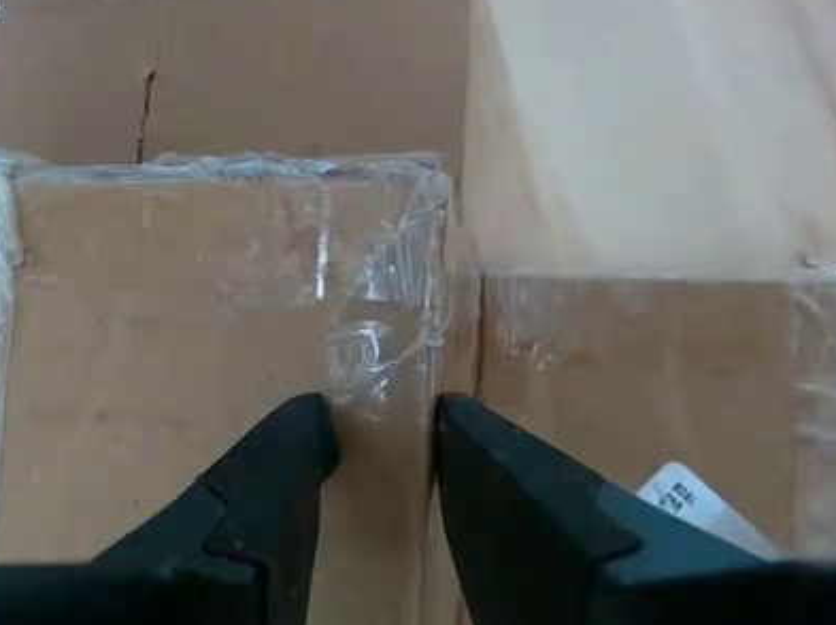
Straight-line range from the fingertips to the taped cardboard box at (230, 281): 3.5 cm.
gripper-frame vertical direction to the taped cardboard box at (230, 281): Up.
